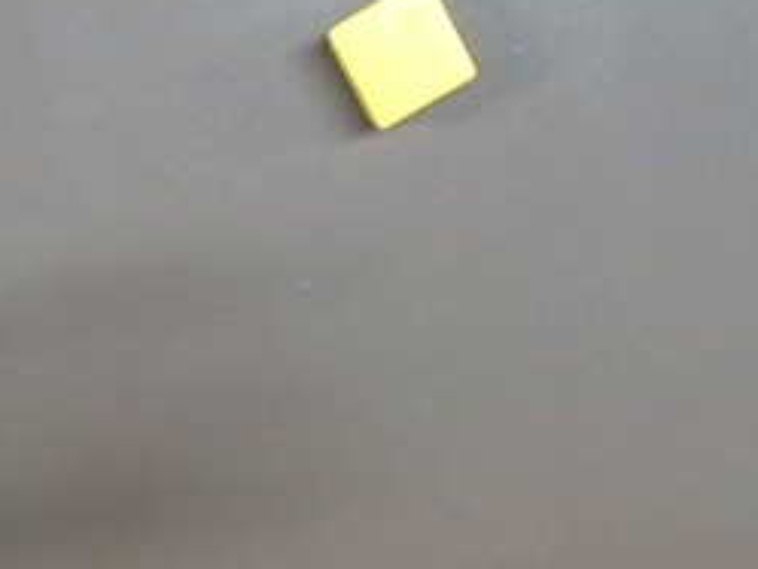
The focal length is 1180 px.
would the yellow cube be more than 12 centimetres across
(Y/N)
N

Tell me the distance between the camera and the yellow cube. Measure in cm. Answer in a sentence.
The yellow cube is at a depth of 52.7 centimetres.

